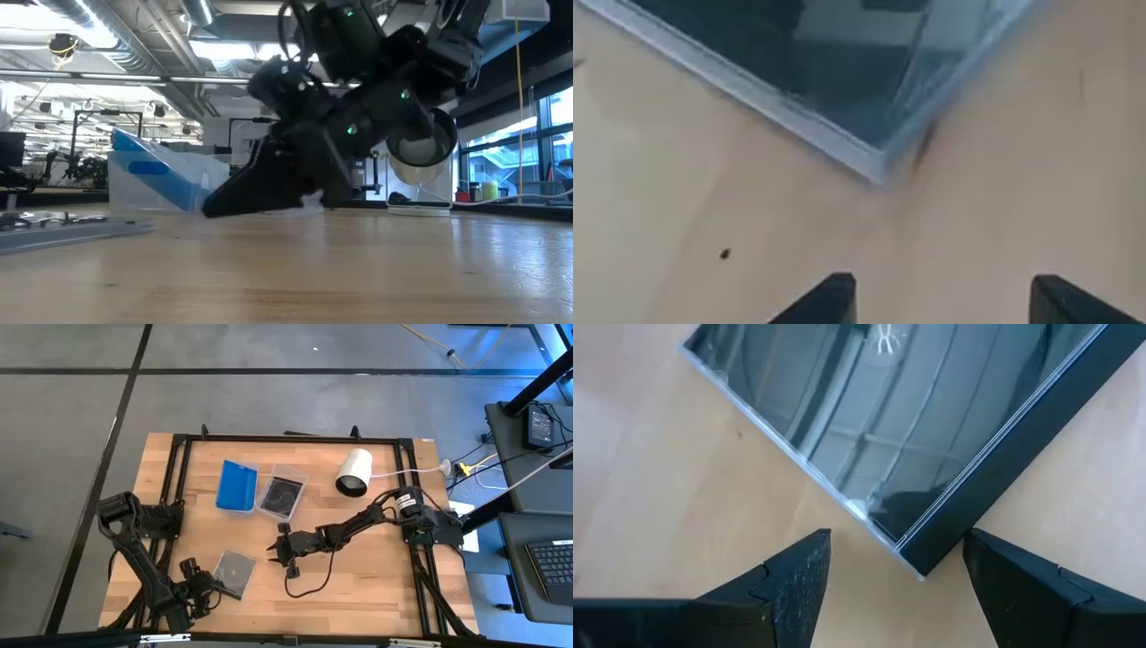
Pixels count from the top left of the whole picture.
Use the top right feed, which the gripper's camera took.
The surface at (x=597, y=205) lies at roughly 137 millimeters from the camera.
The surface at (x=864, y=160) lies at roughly 151 millimeters from the camera.
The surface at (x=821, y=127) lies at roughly 156 millimeters from the camera.
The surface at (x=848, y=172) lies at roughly 150 millimeters from the camera.
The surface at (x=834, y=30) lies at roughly 180 millimeters from the camera.
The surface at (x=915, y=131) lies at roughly 160 millimeters from the camera.
